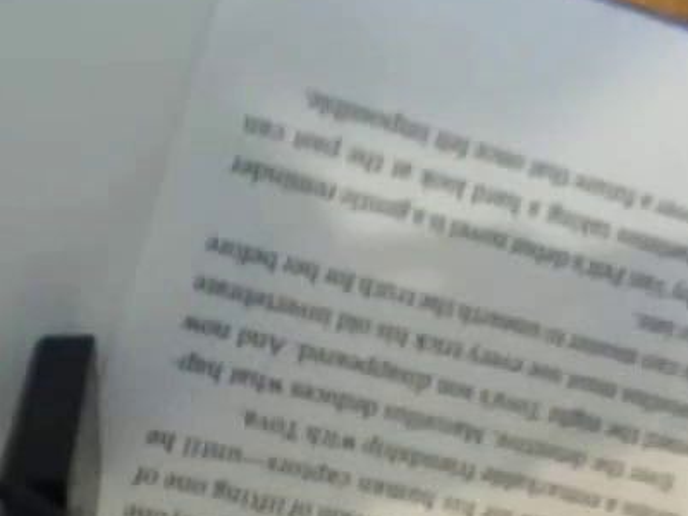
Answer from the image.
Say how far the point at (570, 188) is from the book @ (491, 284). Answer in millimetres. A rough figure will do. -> About 16 millimeters apart.
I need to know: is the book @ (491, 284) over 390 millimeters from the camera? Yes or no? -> no
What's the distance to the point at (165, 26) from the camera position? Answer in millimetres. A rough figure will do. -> 151 millimeters.
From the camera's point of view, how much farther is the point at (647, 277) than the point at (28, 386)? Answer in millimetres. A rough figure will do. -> Just about 43 millimeters.
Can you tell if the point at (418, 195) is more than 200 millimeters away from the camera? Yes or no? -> no
